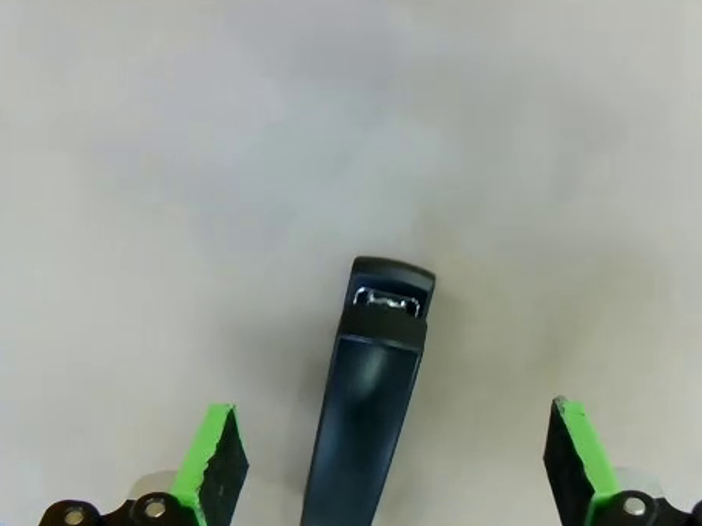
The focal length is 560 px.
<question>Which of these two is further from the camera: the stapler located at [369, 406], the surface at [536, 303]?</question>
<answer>The surface at [536, 303] is farther.</answer>
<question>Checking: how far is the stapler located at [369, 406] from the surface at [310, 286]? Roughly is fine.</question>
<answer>65 mm or so.</answer>
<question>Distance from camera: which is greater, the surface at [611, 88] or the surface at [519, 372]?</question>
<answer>The surface at [519, 372] is more distant.</answer>
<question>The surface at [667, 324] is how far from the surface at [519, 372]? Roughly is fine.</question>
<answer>It's about 68 mm.</answer>
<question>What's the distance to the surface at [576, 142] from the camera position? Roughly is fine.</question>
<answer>The camera is 199 mm from the surface at [576, 142].</answer>
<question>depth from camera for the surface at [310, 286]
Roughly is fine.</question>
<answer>Estimated at 225 mm.</answer>
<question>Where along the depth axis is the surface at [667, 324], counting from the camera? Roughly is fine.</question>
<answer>I'd say 211 mm.</answer>
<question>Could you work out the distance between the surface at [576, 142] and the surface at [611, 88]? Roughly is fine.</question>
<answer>Somewhere around 26 mm.</answer>
